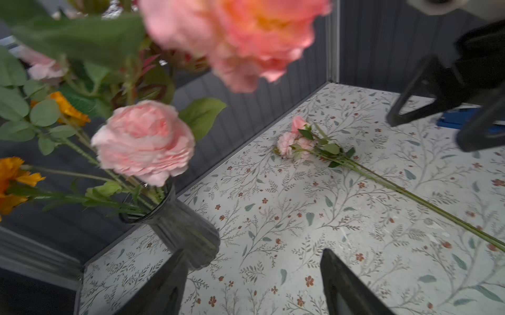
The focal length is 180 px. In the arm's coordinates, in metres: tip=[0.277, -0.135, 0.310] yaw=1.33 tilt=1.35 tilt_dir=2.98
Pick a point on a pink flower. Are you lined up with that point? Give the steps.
Pink flower: pixel (144, 142)
Spot straight below the gripper: below the picture
Gap right in the picture ≈ -0.077 m
Gap up in the picture ≈ 0.074 m
Picture right, in the arm's axes = (cos(yaw), sin(yaw)) = (cos(1.33), sin(1.33)) = (0.238, 0.971)
Picture up, in the arm's axes = (-sin(yaw), cos(yaw)) = (-0.971, 0.238)
Move = gap right * picture right + gap up * picture up = -0.077 * (0.238, 0.971) + 0.074 * (-0.971, 0.238) = (-0.090, -0.057) m
Goal = tip + move = (0.277, -0.135) + (-0.090, -0.057) = (0.187, -0.192) m
Length of the move = sqrt((-0.090)^2 + (-0.057)^2) = 0.107 m
Lined up (within 0.02 m)? 0.107 >= 0.02, so no
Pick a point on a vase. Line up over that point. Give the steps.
Vase: pixel (185, 231)
Spot straight below the gripper: below the picture
Gap right in the picture ≈ -0.186 m
Gap up in the picture ≈ 0.129 m
Picture right, in the arm's axes = (cos(yaw), sin(yaw)) = (cos(1.33), sin(1.33)) = (0.238, 0.971)
Picture up, in the arm's axes = (-sin(yaw), cos(yaw)) = (-0.971, 0.238)
Move = gap right * picture right + gap up * picture up = -0.186 * (0.238, 0.971) + 0.129 * (-0.971, 0.238) = (-0.170, -0.150) m
Goal = tip + move = (0.277, -0.135) + (-0.170, -0.150) = (0.107, -0.285) m
Length of the move = sqrt((-0.170)^2 + (-0.150)^2) = 0.227 m
Lined up already (within 0.02 m)? 0.227 >= 0.02, so no
